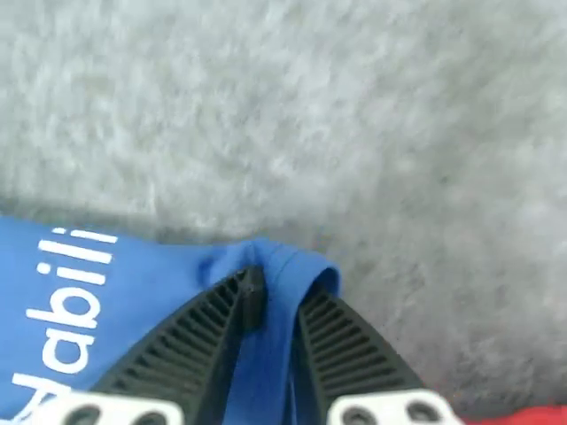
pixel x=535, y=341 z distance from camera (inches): 6.2
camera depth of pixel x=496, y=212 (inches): 6.0
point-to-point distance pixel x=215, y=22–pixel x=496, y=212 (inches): 4.8
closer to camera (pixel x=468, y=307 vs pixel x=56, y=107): pixel x=56, y=107
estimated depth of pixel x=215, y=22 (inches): 5.3
